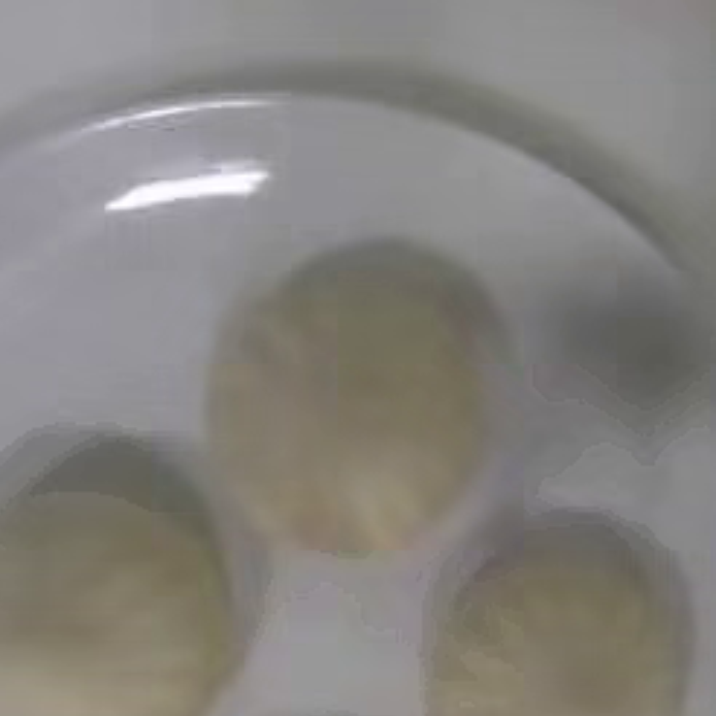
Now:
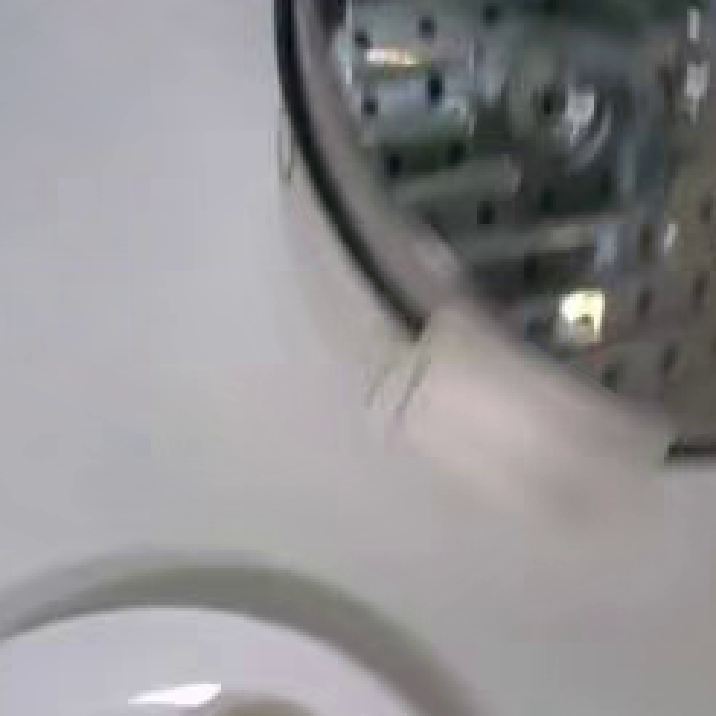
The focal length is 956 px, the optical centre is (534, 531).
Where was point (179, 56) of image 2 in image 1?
out of view
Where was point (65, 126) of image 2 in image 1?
out of view
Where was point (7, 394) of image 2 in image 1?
out of view
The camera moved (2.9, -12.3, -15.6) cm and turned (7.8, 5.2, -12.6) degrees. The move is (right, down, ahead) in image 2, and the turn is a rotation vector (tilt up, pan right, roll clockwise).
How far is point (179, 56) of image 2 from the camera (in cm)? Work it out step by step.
In image 1: out of view, so can't triangulate
Estimated depth ≈ 44.3 cm
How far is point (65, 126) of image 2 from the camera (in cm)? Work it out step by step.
In image 1: out of view, so can't triangulate
Estimated depth ≈ 42.9 cm
